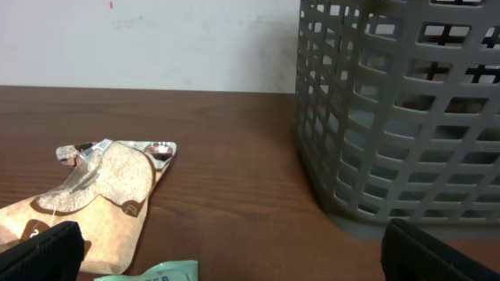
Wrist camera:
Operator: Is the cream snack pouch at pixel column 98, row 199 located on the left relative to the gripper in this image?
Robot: yes
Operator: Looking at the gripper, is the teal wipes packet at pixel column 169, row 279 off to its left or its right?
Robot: left
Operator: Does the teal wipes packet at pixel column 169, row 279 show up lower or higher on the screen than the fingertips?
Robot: lower
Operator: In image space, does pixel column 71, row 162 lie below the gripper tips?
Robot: no
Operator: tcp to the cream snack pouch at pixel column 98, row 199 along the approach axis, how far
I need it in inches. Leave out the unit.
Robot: 7
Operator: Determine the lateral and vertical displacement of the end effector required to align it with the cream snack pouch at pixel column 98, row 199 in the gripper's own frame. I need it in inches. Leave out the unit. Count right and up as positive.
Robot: (-5, -5)
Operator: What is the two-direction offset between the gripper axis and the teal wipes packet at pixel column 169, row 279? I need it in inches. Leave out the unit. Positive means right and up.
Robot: (-1, -5)
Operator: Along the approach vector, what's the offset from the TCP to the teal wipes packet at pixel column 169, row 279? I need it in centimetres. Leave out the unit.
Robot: 8
